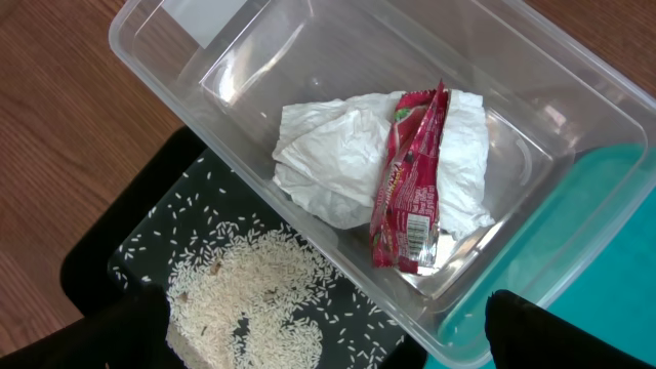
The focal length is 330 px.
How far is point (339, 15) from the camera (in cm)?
31.0
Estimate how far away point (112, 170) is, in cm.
32.8
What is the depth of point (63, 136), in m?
0.337
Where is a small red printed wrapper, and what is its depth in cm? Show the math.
Pixel: (404, 230)
Edge pixels: (401, 271), (414, 92)
Span in the image = √((414 − 401)² + (271 − 92)²) = 179 px
True span ≈ 13.0 cm
Depth = focal length × true span ÷ span in the image = 330 × 13.0 ÷ 179 = 24.0 cm
